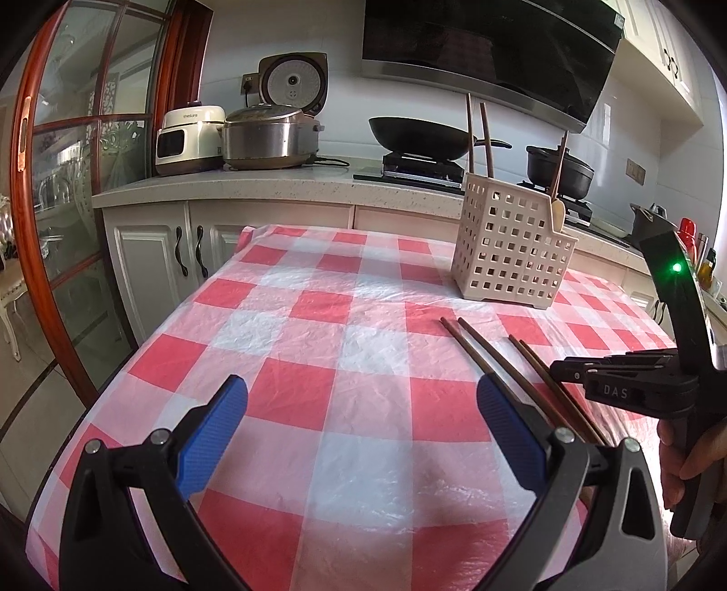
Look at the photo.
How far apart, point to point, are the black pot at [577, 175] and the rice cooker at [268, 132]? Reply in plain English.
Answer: Straight-line distance, the black pot at [577, 175] to the rice cooker at [268, 132]: 864mm.
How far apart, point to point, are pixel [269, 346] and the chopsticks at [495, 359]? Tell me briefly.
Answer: Straight-line distance, pixel [269, 346] to the chopsticks at [495, 359]: 199mm.
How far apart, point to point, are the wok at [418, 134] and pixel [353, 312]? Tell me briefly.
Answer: Straight-line distance, the wok at [418, 134] to pixel [353, 312]: 541mm.
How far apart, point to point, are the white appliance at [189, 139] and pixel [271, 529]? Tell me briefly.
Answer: Straight-line distance, the white appliance at [189, 139] to pixel [271, 529]: 923mm.
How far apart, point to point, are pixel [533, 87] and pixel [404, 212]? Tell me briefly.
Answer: Straight-line distance, pixel [533, 87] to pixel [404, 212]: 814mm.
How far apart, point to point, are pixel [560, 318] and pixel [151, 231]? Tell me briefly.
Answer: Straight-line distance, pixel [560, 318] to pixel [151, 231]: 870mm.
